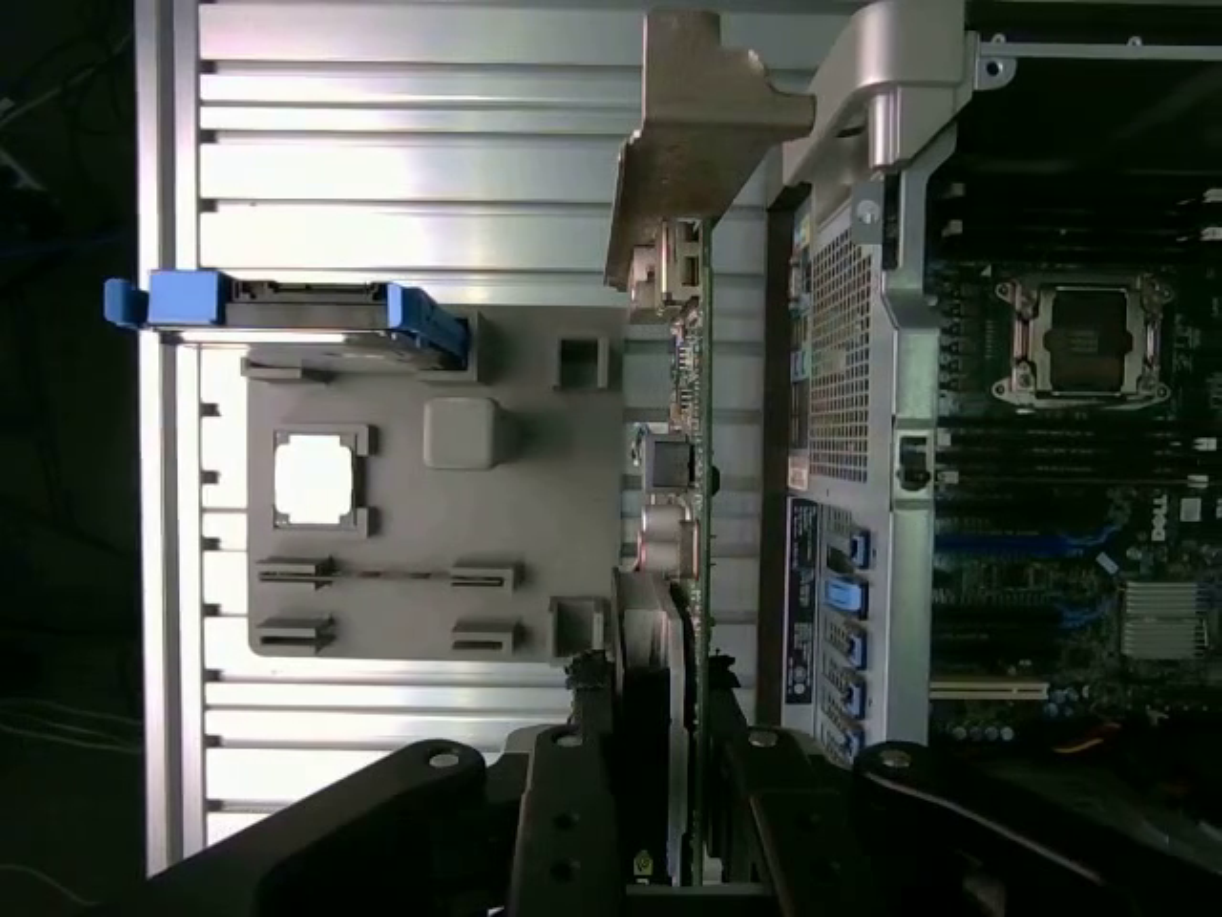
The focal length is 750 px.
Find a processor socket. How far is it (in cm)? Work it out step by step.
Position in the image: (1089, 329)
Endpoints: (1015, 340), (1160, 343)
Size in the image = √((1160 - 1015)² + (343 - 340)²) = 145 px
Real size ≈ 8.3 cm
Distance from the camera = focal length · real size / size in the image = 750 · 8.3 / 145 = 42.9 cm
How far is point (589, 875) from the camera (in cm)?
7.4
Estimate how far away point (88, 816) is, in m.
1.33
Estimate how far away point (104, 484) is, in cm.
128.9
